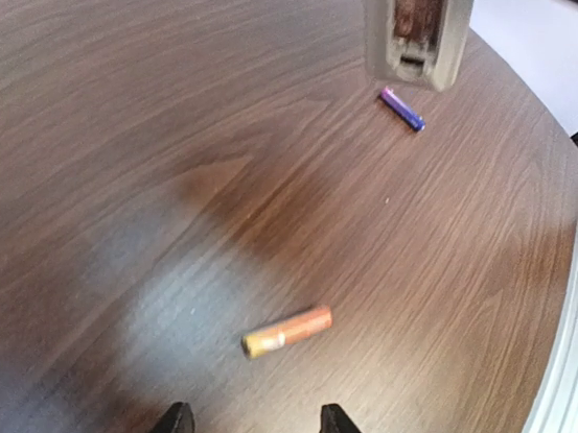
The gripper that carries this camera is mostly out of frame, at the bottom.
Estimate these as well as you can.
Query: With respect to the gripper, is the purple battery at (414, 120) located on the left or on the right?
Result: Right
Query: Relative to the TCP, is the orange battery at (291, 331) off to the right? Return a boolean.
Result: True
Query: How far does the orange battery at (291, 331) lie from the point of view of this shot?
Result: Approximately 0.156 m
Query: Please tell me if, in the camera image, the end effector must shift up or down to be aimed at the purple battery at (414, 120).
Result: Up
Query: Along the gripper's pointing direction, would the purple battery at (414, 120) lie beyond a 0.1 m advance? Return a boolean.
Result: True
